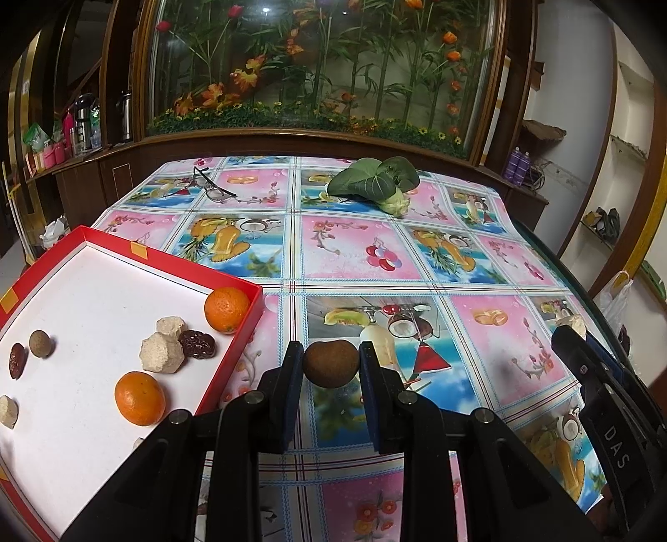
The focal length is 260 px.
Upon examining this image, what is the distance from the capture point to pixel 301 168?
0.410 metres

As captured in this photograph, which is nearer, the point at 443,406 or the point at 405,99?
the point at 443,406

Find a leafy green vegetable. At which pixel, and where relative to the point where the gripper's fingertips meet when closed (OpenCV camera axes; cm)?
[374, 181], offset (6.3, -17.7, 21.2)

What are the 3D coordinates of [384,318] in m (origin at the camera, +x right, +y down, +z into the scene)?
(0.043, 0.029, 0.203)

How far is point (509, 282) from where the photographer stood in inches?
10.90

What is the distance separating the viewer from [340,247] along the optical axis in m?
0.274

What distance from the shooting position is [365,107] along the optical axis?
99.2 cm

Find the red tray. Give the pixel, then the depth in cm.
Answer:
[246, 333], 15.7 cm

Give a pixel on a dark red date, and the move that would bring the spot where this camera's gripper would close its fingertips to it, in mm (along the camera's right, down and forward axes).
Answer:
(197,345), offset (-82, 4, 10)

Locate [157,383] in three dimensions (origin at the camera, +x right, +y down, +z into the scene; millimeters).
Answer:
(-95, 56, 110)

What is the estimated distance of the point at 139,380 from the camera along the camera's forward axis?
0.329 feet

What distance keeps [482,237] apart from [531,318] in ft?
0.596

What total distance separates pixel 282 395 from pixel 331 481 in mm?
78

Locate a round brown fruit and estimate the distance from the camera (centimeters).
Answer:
(330, 363), 10.8 centimeters

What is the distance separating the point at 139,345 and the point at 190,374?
1.88 inches

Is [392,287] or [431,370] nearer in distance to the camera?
[431,370]

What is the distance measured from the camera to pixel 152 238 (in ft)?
0.796

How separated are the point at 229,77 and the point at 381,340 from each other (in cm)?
119.7

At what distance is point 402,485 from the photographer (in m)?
0.106

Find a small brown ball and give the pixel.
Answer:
[41,343]

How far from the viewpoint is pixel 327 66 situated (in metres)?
0.849

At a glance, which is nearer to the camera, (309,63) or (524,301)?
(524,301)
